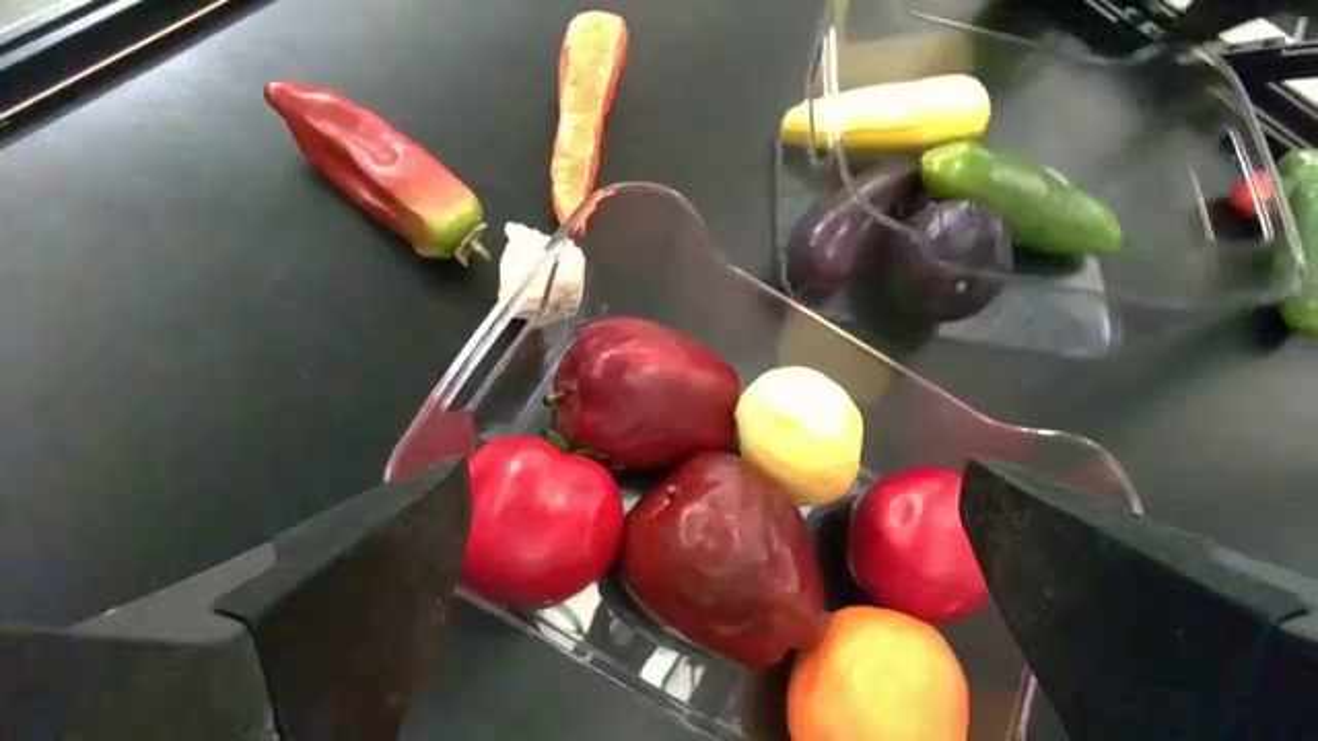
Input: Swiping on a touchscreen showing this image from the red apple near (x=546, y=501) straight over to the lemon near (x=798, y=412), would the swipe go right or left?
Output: right
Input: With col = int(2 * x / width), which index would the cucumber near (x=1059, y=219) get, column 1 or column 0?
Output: column 1
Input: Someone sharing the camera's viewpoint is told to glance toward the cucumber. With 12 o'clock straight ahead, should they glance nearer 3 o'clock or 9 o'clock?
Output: 3 o'clock
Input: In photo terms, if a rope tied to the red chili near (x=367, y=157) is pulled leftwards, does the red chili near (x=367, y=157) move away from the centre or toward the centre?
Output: away from the centre
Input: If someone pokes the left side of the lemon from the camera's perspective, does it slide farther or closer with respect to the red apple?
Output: farther
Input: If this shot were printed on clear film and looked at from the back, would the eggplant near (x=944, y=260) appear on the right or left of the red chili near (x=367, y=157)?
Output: left
